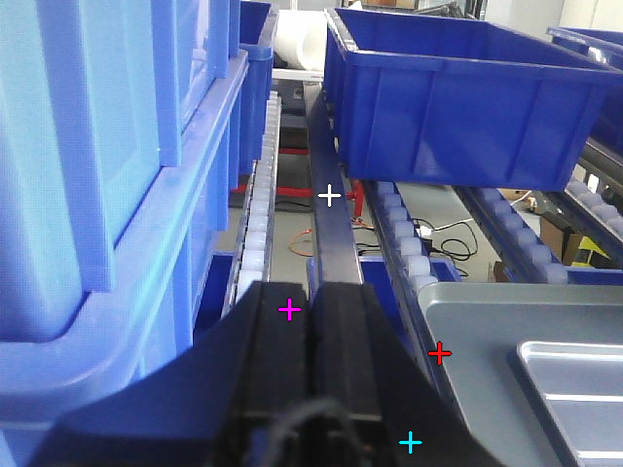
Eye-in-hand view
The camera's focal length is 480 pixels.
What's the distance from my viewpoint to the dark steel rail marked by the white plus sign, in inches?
24.0
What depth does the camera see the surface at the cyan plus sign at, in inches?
2.5
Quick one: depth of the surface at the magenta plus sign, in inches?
4.1
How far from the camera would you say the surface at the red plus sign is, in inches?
14.9
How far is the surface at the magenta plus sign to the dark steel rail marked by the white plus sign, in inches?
20.0
